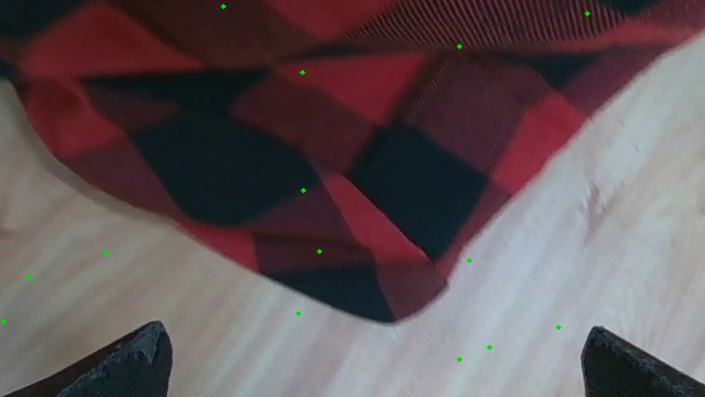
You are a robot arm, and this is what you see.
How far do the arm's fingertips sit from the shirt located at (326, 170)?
9.7 centimetres.
